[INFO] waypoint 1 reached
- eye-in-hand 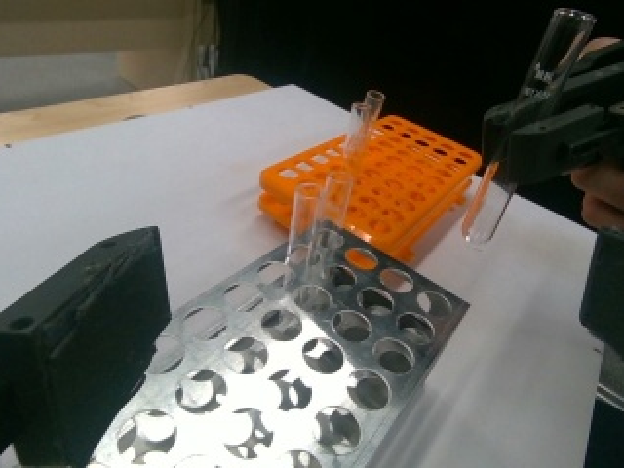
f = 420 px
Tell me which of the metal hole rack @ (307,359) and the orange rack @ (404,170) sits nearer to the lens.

Closer: the metal hole rack

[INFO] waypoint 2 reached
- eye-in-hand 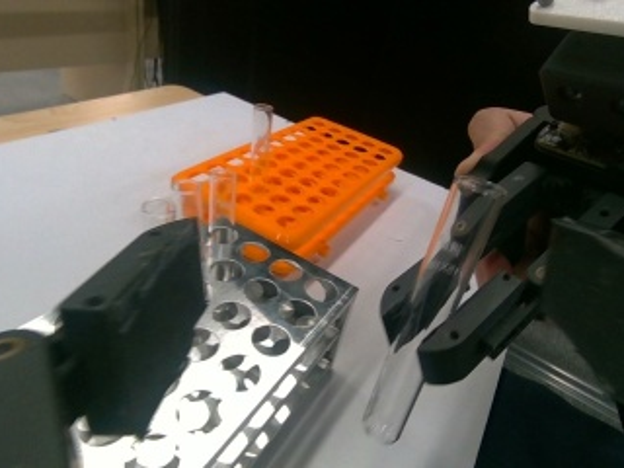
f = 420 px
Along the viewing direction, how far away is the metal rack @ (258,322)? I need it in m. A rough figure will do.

About 0.21 m.

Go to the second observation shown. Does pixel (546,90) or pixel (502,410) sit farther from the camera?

The more distant is pixel (502,410).

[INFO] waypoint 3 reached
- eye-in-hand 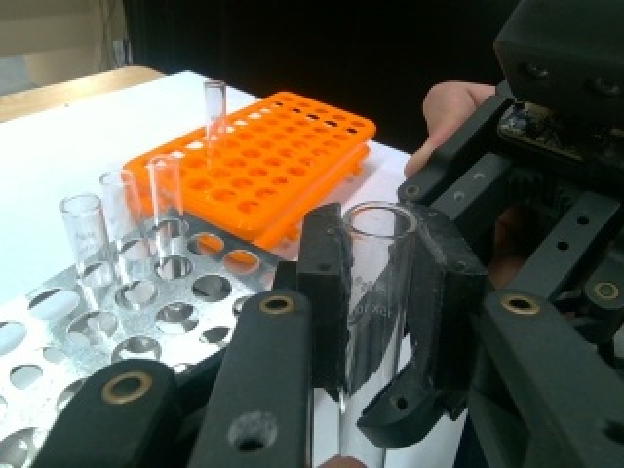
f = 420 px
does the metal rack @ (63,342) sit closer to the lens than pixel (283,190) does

Yep.

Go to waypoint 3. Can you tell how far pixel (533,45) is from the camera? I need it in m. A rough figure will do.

Pixel (533,45) sits about 0.10 m away.

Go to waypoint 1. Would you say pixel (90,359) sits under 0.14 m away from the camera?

Yep.

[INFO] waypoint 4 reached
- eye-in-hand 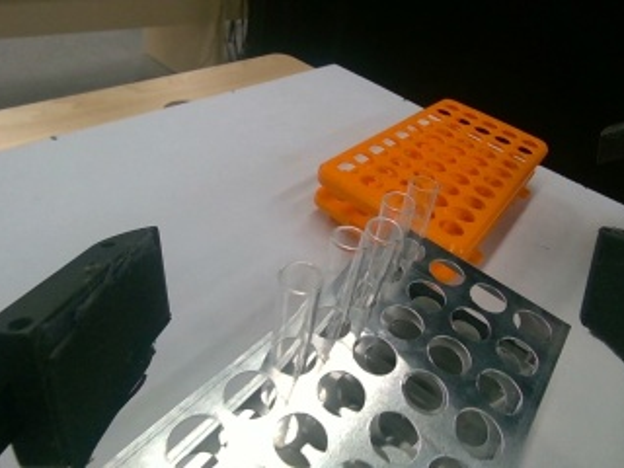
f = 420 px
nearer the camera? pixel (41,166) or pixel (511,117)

The nearer one is pixel (41,166).

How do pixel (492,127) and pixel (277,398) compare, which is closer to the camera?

Pixel (277,398) is closer to the camera.

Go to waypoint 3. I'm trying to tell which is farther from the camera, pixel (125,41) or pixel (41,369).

Pixel (125,41) is further away.

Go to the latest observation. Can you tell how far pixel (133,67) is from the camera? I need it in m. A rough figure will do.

1.97 m.

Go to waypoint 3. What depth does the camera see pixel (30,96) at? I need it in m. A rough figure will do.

It's roughly 0.54 m from the lens.

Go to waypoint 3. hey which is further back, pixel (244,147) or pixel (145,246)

Pixel (244,147) sits farther back.

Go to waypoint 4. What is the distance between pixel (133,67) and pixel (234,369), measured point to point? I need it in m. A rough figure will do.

Around 2.13 m.

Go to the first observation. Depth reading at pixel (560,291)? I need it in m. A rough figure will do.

It's 0.37 m away.

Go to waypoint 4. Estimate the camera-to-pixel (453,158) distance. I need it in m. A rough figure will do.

Approximately 0.37 m.

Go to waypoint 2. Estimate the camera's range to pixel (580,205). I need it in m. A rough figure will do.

I'd estimate 0.16 m.

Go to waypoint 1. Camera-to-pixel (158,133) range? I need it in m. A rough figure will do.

Around 0.46 m.

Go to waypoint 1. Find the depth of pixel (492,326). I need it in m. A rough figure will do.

The depth is 0.33 m.

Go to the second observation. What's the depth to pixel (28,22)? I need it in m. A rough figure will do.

Close to 1.48 m.

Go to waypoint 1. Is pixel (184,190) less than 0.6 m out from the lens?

Yep.

